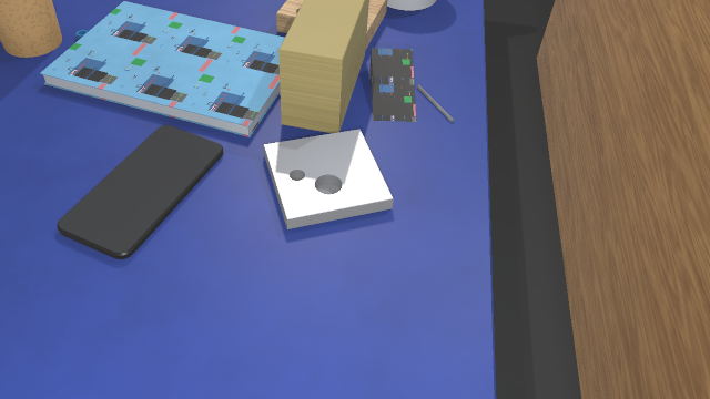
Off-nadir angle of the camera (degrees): 43°
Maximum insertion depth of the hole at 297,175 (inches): 0.5 in
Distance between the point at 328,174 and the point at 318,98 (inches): 3.3 in
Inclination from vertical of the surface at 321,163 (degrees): 90°
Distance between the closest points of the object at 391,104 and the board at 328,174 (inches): 1.4 in
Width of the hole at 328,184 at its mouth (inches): 1.0 in
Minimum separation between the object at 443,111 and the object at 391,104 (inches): 0.2 in
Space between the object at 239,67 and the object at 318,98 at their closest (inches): 0.3 in
